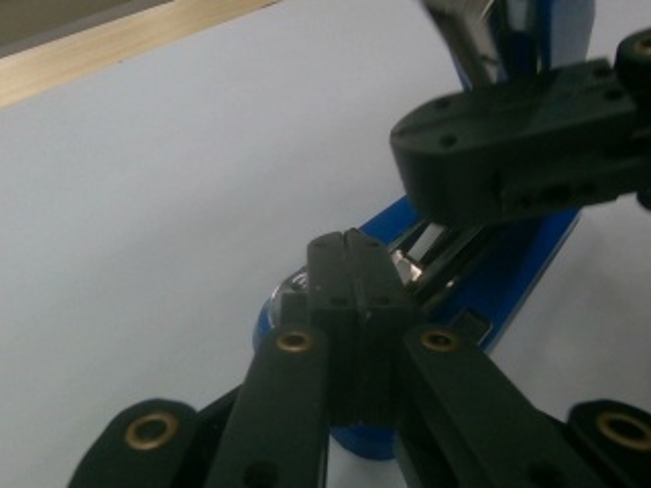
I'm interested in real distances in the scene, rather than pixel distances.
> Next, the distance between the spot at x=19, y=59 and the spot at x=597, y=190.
~34.5 centimetres
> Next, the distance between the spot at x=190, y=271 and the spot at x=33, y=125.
~12.3 centimetres
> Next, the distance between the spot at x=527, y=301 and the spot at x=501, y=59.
~8.9 centimetres
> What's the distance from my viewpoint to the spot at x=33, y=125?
~20.1 centimetres
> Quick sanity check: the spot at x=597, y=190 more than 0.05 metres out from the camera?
yes
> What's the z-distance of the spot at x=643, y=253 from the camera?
~17.1 centimetres
